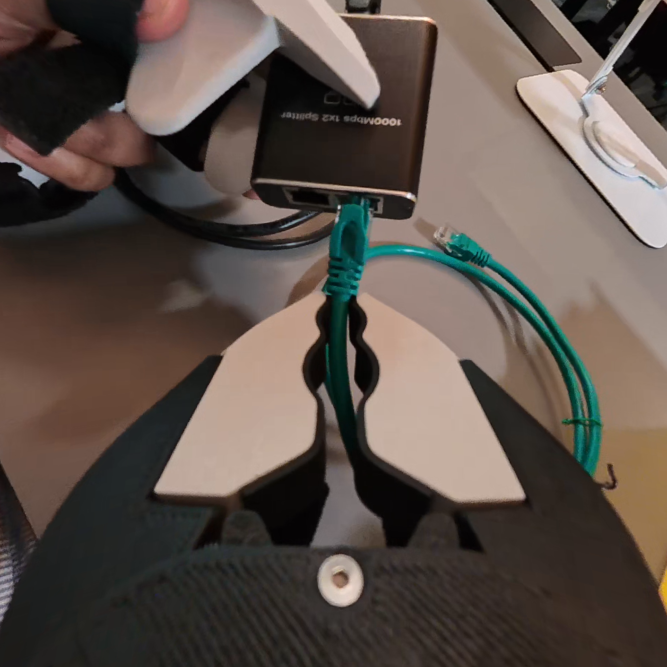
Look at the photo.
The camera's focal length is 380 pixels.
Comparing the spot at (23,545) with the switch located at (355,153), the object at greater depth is the spot at (23,545).
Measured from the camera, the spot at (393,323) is 11.0 cm away.
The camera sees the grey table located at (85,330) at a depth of 16.3 cm.
